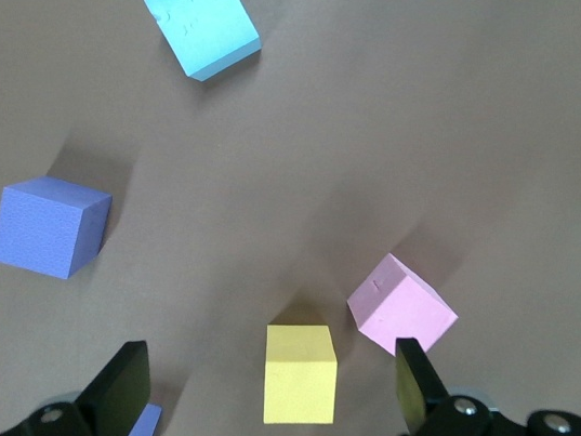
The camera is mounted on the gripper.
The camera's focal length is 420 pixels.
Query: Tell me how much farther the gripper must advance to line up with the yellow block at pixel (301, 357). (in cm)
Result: 18.2
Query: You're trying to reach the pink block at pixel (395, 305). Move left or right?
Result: right
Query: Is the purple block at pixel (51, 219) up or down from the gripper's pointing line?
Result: up
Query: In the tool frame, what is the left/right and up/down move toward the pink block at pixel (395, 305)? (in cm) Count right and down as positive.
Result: (9.2, 5.4)
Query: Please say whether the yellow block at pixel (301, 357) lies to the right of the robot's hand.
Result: Yep
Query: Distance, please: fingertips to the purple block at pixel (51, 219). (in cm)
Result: 23.9
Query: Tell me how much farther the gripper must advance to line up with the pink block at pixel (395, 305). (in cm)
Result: 17.8
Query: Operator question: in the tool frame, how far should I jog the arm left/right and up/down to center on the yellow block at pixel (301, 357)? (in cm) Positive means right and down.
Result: (1.4, 10.1)
